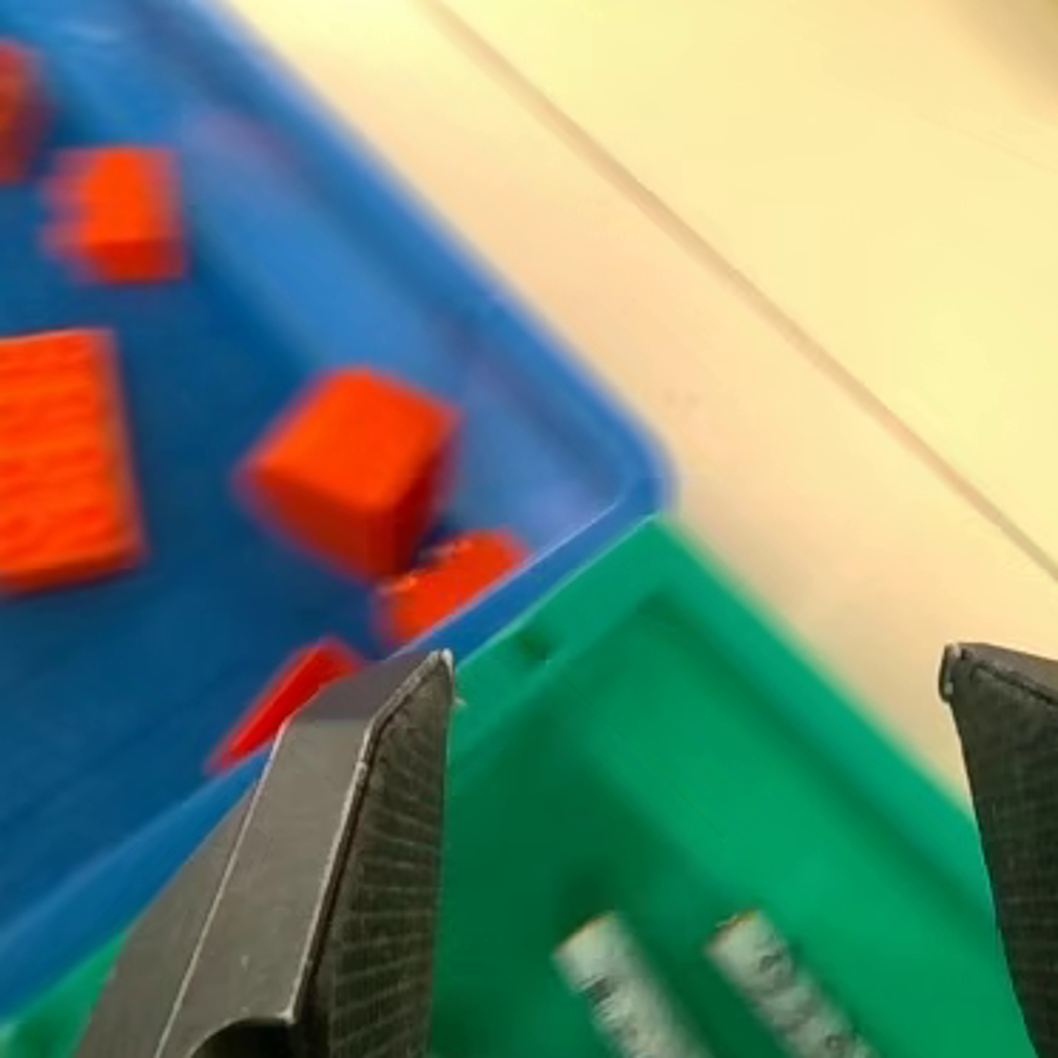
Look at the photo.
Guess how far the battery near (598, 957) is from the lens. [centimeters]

21.6 centimeters from the camera.

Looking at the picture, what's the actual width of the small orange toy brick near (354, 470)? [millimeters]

roughly 38 millimeters

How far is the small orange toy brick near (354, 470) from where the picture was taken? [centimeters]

The camera is 22.7 centimeters from the small orange toy brick near (354, 470).

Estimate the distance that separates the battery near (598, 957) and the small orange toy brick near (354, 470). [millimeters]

It's about 107 millimeters.

